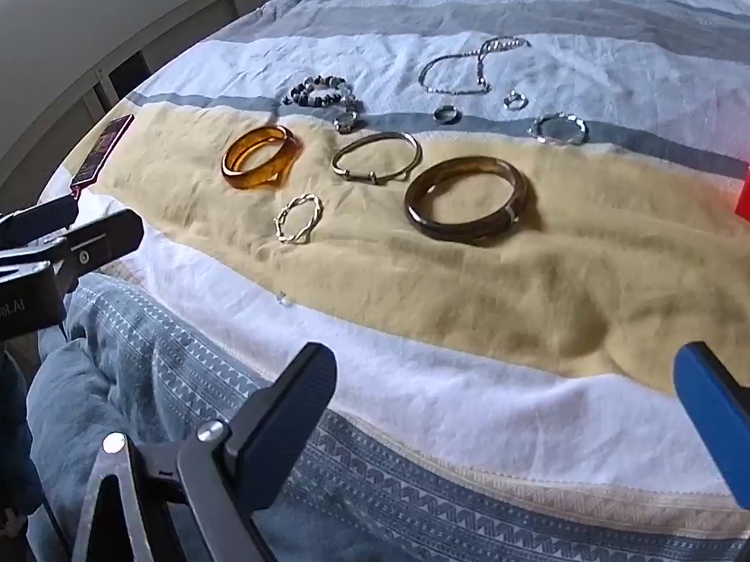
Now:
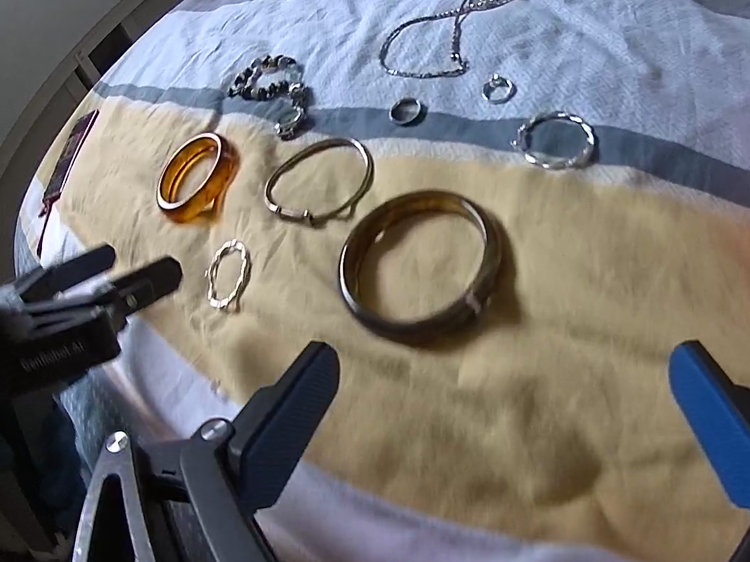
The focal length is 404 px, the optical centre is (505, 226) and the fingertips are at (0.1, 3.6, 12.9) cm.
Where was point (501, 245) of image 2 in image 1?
[525, 182]
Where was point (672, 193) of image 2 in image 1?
[641, 159]
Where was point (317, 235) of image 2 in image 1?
[380, 189]
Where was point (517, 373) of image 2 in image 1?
[543, 252]
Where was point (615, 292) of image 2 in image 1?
[605, 206]
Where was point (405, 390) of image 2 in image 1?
[459, 272]
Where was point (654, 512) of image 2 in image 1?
[653, 358]
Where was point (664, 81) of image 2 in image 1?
[635, 97]
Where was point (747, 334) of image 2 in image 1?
[701, 233]
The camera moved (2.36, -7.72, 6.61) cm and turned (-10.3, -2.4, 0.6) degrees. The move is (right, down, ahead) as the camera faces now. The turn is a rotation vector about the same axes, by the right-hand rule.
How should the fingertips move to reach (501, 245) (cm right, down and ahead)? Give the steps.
Match in image 1: (525, 182)
Lens distortion: small
With the camera's turn undone = (525, 182) rotated by (10.3, 2.4, -0.6) degrees = (542, 106)
Disparity in y = 106 - 245 = -139 px
Pixels from centre = 106 - 226 = -120 px
Depth = (focal length · move down - pixels from centre · move ahead) / disparity = (404 · (-7.72) - (-120) · 6.61) / (-139) = (-3118.88 - (-793.2)) / (-139) = -2325.68 / (-139) = 16.7 cm
Right of the camera = (x - centre x) · depth / focal length = (501 - 505) · 16.7 / 404 = -0.2 cm
Down from the camera = (y - centre y) · depth / focal length = (245 - 226) · 16.7 / 404 = 0.8 cm
Offset = (right, down, depth) - fingertips = (-0.2, 0.8, 16.7) - (0.1, 3.6, 12.9) = (-0.3, -2.8, 3.8) cm
Would the fingertips close on that exact spot? no
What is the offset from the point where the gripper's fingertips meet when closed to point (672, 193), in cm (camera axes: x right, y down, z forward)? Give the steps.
Match in image 1: (641, 159)
Lens distortion: small
With the camera's turn undone = (641, 159) rotated by (10.3, 2.4, -0.6) degrees = (666, 78)
Disparity in y = 78 - 193 = -115 px
Pixels from centre = 78 - 226 = -148 px
Depth = (focal length · move down - pixels from centre · move ahead) / disparity = (404 · (-7.72) - (-148) · 6.61) / (-115) = (-3118.88 - (-978.28)) / (-115) = -2140.6 / (-115) = 18.6 cm
Right of the camera ≈ 8.2 cm
Down from the camera ≈ -1.6 cm
Offset = (right, down, depth) - fingertips = (8.2, -1.6, 18.6) - (0.1, 3.6, 12.9) = (8.1, -5.2, 5.7) cm
Would the fingertips close on that exact spot? no
